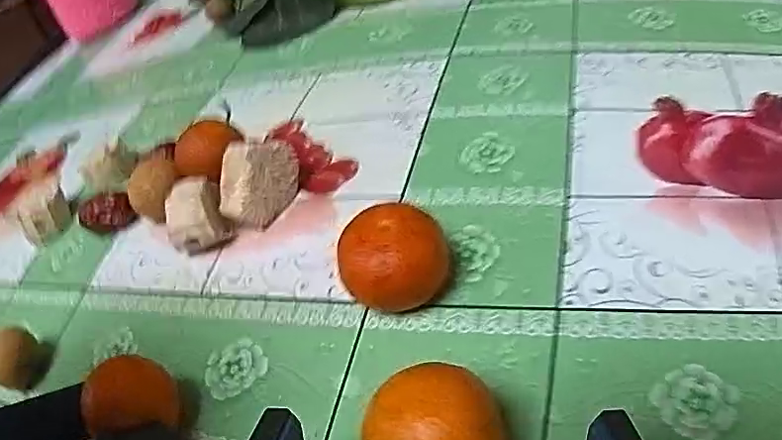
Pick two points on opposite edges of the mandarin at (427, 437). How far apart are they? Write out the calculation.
Real size ≈ 3.2 cm
Endpoints: (360, 437), (506, 437)
Size in the image = 506 - 360 = 146 px
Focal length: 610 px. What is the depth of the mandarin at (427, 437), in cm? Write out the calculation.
Depth = focal length * real size / size in the image = 610 * 3.2 / 146 = 13.4 cm
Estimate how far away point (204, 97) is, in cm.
31.7
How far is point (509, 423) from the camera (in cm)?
15.1
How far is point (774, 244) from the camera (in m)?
0.17
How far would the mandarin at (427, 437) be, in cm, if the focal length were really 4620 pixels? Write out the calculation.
Depth = focal length * real size / size in the image = 4620 * 3.2 / 146 = 101.3 cm
